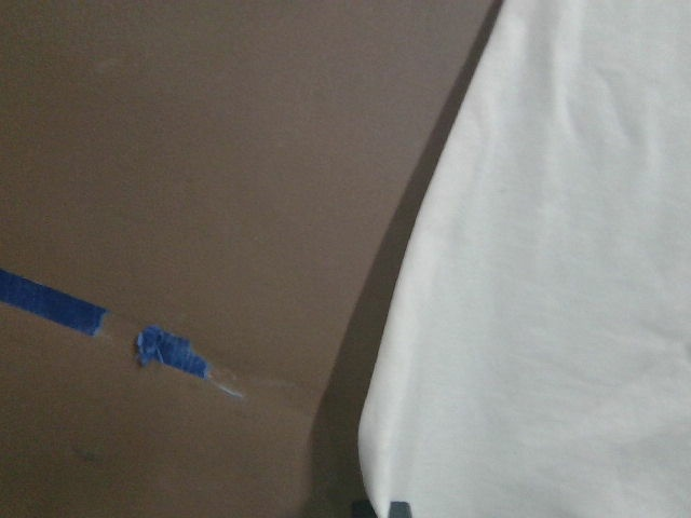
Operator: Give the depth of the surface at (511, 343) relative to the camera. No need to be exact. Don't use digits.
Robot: One hundred sixty-eight millimetres.
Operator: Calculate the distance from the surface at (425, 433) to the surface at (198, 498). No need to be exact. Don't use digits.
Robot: Eighty millimetres.
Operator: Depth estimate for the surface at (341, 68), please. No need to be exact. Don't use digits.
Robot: One hundred sixty millimetres.
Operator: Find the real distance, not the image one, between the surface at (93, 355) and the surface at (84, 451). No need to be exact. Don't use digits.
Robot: Thirty-three millimetres.
